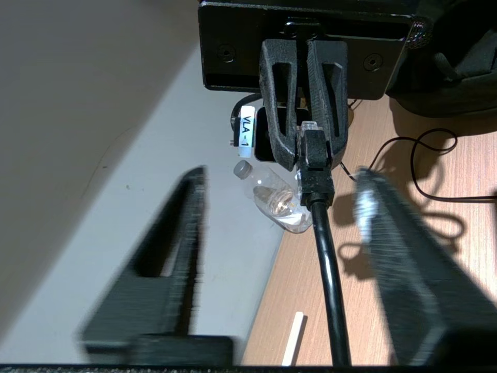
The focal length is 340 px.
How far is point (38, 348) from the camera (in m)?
0.416
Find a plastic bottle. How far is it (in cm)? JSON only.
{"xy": [276, 198], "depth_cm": 63.1}
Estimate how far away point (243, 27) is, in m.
0.177
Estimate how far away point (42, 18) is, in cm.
49.1
